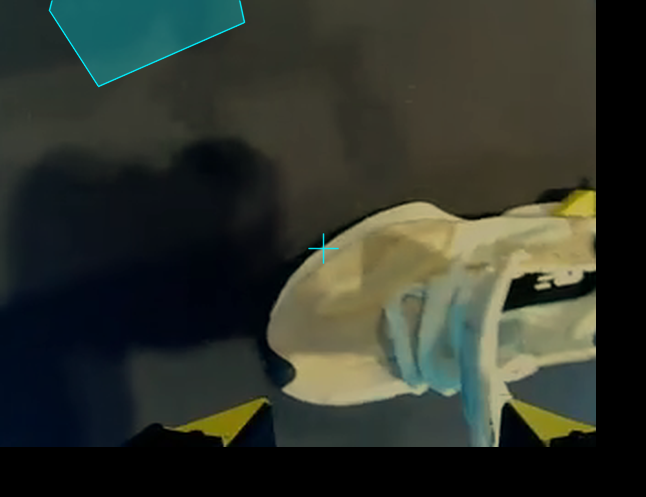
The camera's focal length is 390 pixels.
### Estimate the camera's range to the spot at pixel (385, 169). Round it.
About 25 centimetres

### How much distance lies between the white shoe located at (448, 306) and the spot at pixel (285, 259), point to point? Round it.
About 11 centimetres

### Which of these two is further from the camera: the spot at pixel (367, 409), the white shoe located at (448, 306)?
The spot at pixel (367, 409)

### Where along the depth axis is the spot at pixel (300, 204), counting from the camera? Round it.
About 24 centimetres

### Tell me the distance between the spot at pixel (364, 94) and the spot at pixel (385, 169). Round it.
About 5 centimetres

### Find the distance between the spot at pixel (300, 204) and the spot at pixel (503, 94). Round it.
About 19 centimetres

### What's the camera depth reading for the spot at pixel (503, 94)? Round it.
About 27 centimetres

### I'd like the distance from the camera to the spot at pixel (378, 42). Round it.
About 24 centimetres

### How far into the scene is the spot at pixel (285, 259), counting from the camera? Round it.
About 24 centimetres

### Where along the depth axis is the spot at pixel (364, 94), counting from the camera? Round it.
About 24 centimetres

